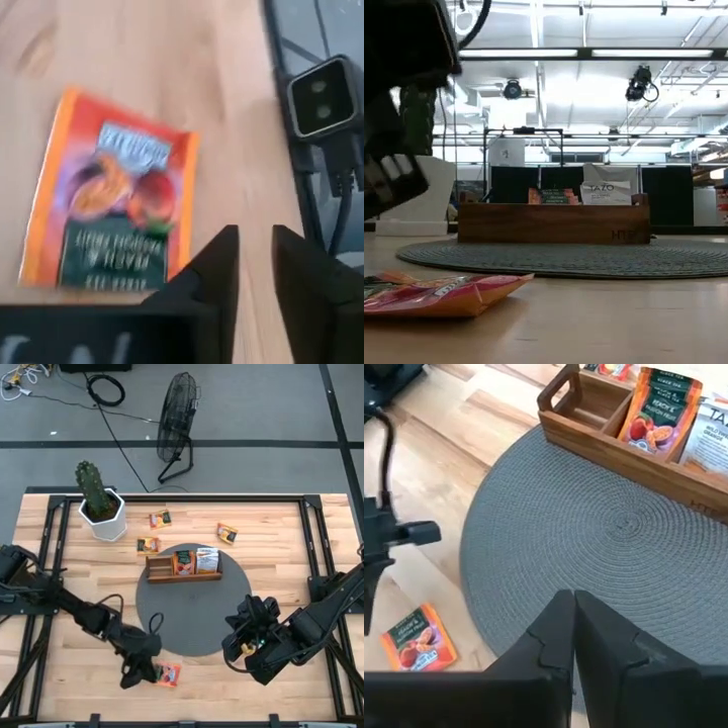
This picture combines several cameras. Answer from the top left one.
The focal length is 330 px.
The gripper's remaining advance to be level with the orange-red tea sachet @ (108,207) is 2.4 cm.
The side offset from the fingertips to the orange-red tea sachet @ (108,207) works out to 5.8 cm left.
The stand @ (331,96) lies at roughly 20.8 cm from the camera.
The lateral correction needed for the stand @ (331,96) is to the right.
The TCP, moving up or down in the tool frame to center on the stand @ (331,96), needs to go 3.7 cm up.
